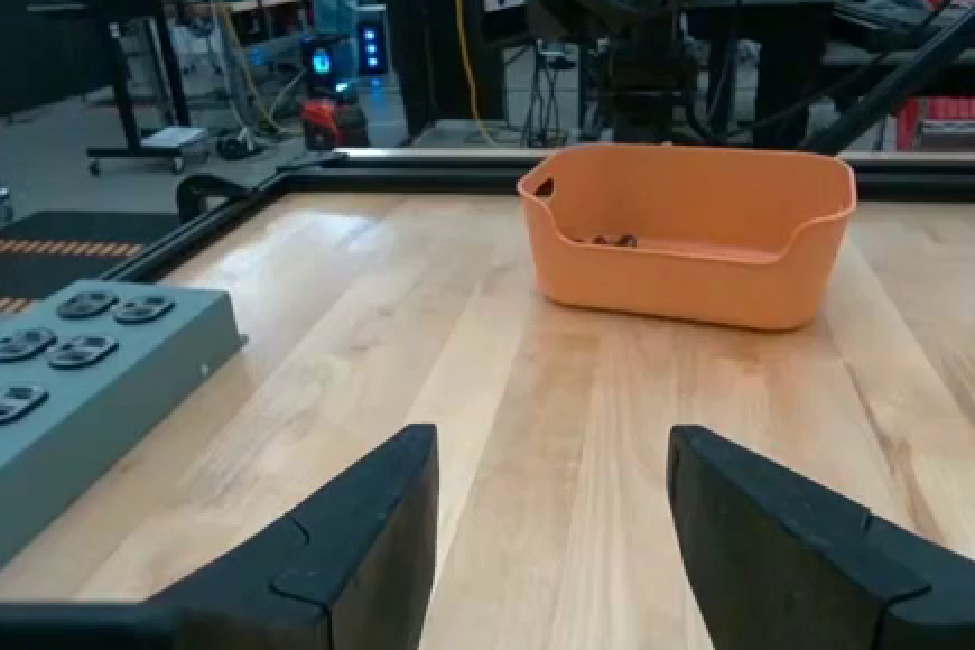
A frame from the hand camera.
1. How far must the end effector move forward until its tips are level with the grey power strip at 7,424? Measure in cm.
About 19.1 cm, forward only.
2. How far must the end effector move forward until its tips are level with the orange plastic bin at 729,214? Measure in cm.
About 41.9 cm, forward only.
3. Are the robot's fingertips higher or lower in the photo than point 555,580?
The robot's fingertips are higher in the photo.
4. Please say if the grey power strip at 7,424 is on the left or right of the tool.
Confirmed: left.
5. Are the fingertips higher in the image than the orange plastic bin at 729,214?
No.
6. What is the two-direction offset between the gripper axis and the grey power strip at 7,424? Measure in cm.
You'd move 23.1 cm left and 9.4 cm down.
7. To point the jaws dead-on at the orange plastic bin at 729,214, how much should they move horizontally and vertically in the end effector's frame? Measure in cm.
You'd move 15.3 cm right and 4.2 cm down.
